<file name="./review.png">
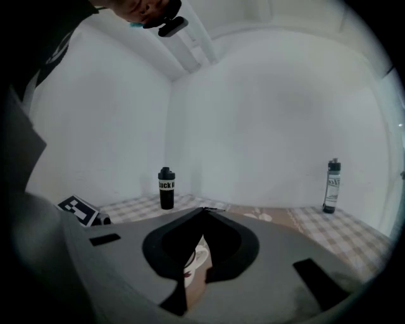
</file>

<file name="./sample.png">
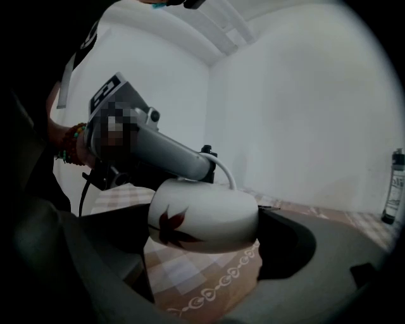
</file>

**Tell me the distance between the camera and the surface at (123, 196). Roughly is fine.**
approximately 28 centimeters

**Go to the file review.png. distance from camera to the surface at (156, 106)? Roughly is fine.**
approximately 65 centimeters

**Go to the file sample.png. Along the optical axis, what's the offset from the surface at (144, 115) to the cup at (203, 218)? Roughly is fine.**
approximately -5 centimeters

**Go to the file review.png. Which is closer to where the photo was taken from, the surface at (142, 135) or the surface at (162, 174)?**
the surface at (162, 174)

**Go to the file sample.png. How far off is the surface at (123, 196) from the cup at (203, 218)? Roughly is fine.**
approximately 38 centimeters

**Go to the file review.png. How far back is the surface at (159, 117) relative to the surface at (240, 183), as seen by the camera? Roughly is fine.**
approximately 18 centimeters

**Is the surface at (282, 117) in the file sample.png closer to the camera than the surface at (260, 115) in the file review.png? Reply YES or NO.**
YES

